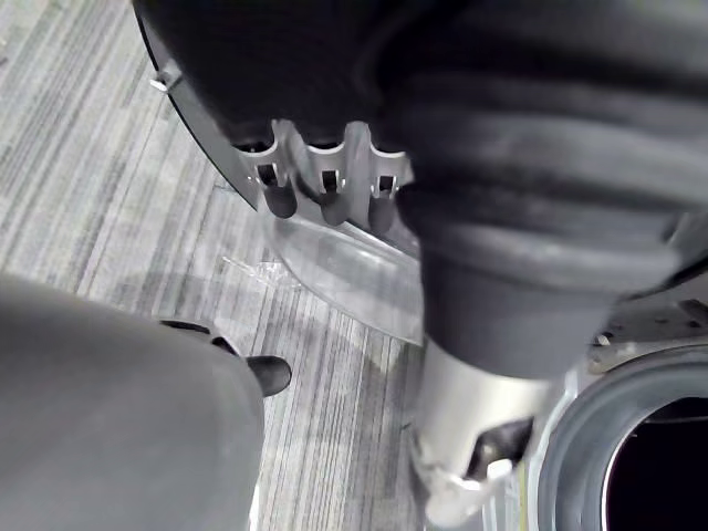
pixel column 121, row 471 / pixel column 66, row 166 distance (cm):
66.7
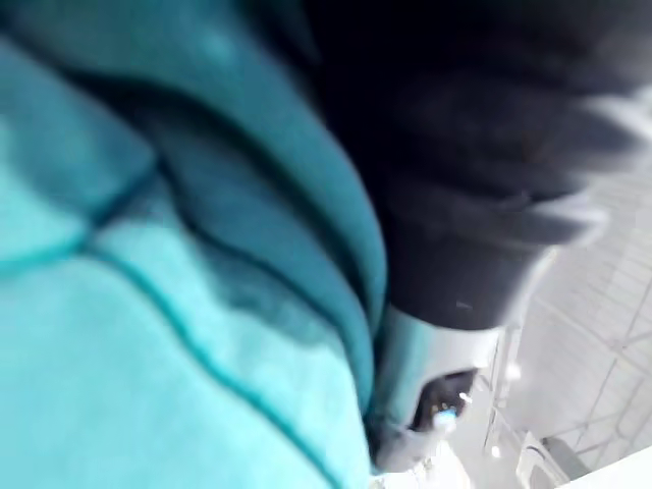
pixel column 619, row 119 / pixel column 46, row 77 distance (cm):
12.6
